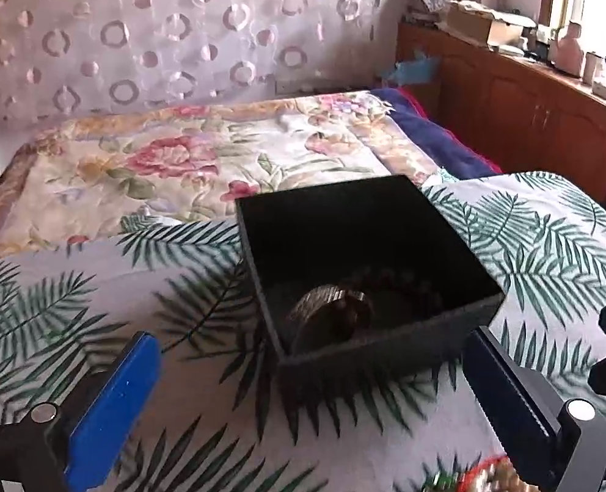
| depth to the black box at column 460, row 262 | 0.217 meters |
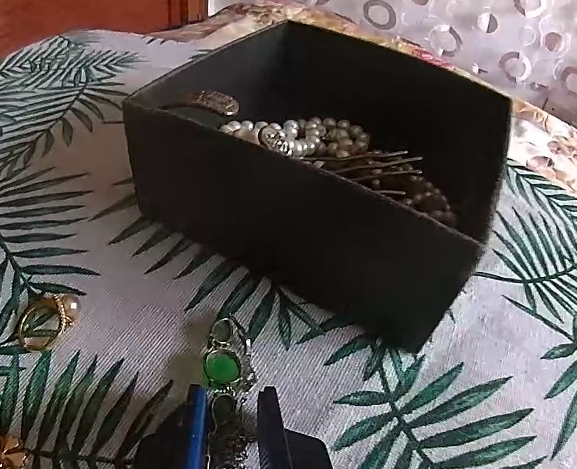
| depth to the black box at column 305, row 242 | 0.139 meters |
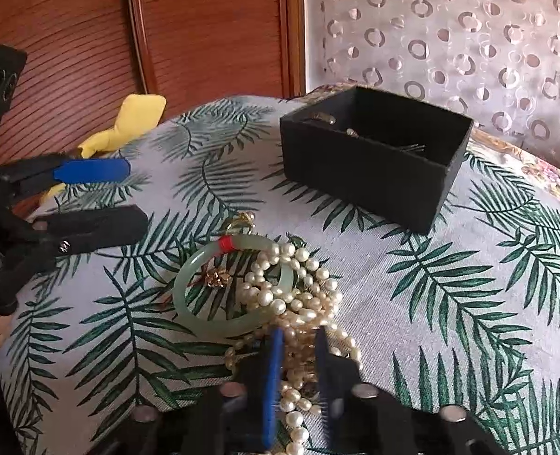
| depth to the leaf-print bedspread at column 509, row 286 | 0.142 meters |
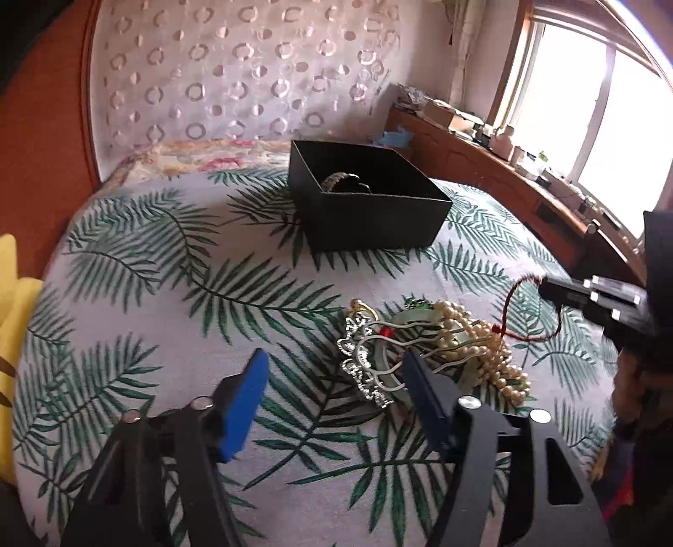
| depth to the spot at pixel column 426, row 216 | 0.215 meters |
